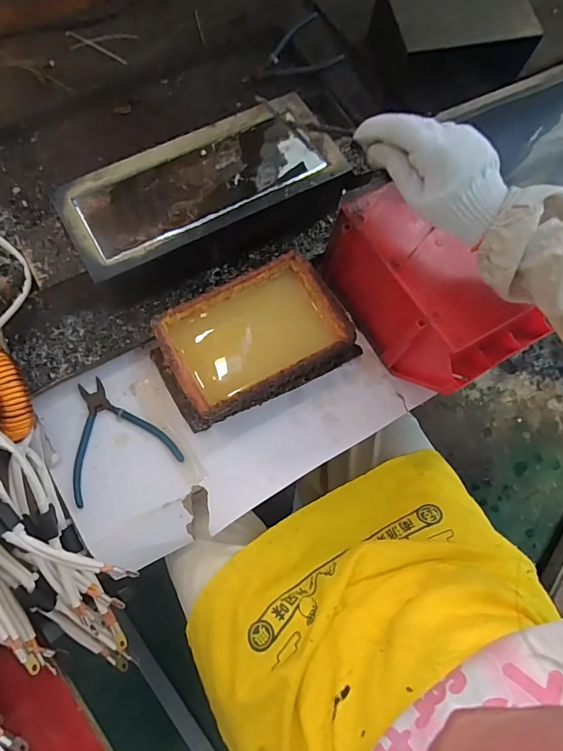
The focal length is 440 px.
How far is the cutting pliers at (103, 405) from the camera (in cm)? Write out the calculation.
Edge pixels: (79, 384), (79, 509)
Physical span across the view ≈ 14.7 cm
Apparent span = 509 - 384 = 125 px
Distance = focal length · physical span / apparent span = 440 · 14.7 / 125 = 51.7 cm
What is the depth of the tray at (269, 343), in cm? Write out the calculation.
Edge pixels: (164, 382), (337, 300)
Physical span across the view ≈ 22.6 cm
Apparent span = √((337 - 164)² + (382 - 300)²) = 191 px
Distance = focal length · physical span / apparent span = 440 · 22.6 / 191 = 52.1 cm
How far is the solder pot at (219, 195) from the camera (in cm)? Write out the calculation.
Edge pixels: (75, 249), (328, 135)
Physical span across the view ≈ 35.4 cm
Apparent span = √((328 - 75)² + (249 - 135)²) = 277 px
Distance = focal length · physical span / apparent span = 440 · 35.4 / 277 = 56.2 cm
